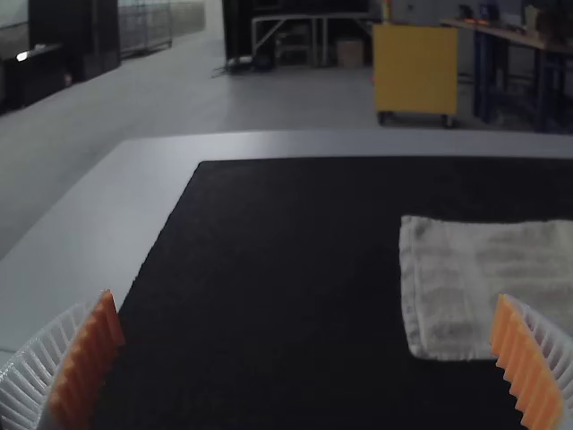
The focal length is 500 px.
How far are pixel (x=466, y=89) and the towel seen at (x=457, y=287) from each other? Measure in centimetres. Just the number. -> 501.8
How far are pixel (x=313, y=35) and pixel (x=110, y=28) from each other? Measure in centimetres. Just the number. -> 287.4
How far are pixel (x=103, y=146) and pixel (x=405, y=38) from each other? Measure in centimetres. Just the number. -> 249.7
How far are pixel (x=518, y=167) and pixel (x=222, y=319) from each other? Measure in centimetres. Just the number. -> 62.7
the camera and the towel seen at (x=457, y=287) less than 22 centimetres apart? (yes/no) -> no
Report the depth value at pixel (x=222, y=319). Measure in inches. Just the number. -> 18.0
